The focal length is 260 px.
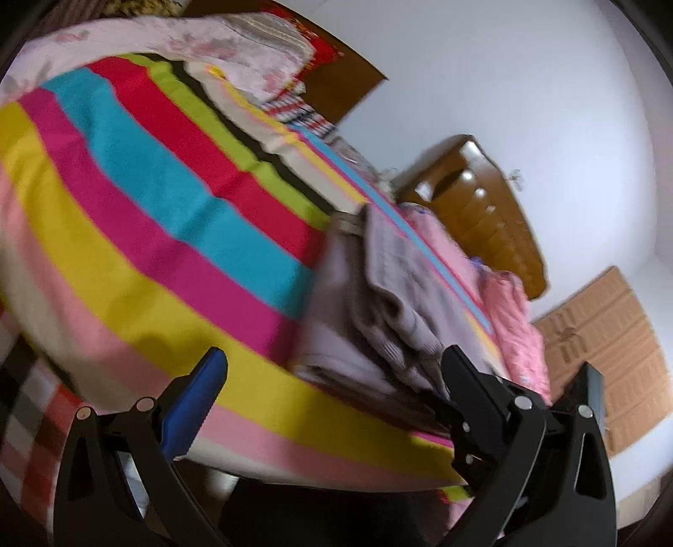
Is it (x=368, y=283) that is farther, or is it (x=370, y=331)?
(x=368, y=283)

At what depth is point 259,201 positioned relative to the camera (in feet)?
0.857

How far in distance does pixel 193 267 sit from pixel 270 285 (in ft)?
0.223

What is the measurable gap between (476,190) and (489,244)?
451mm

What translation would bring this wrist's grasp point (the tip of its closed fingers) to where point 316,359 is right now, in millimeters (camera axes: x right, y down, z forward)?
(-13, 23, 44)

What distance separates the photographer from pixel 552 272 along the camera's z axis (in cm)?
199.7

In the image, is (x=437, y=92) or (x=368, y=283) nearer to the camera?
(x=368, y=283)

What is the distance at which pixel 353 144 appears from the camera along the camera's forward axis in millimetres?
1522

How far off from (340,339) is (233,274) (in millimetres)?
97

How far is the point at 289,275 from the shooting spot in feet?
0.777

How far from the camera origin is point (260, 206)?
258 millimetres

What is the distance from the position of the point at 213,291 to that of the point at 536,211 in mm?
2342

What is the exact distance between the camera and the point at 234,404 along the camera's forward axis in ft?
0.457

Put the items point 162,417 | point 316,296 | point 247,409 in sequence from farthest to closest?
point 316,296, point 247,409, point 162,417

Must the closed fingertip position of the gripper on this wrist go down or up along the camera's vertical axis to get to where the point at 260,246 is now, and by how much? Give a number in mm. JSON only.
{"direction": "up", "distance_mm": 63}

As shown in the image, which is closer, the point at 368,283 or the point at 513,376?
the point at 368,283

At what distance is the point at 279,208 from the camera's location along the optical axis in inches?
11.04

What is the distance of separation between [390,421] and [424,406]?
0.040 metres

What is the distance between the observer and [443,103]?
125.3 centimetres

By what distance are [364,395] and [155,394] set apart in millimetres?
156

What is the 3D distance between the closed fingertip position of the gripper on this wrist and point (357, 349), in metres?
0.067

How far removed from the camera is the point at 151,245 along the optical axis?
0.153 m

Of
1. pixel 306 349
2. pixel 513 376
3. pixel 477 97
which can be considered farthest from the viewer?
pixel 477 97

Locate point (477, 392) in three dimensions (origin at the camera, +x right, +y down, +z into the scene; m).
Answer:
(0.054, 0.044, 0.081)

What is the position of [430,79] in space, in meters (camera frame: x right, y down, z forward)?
(0.573, -1.203, 1.160)

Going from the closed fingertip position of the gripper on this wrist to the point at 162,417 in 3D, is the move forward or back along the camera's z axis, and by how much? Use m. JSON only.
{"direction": "back", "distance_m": 0.067}

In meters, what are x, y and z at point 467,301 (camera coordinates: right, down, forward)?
(0.382, 0.070, 0.686)
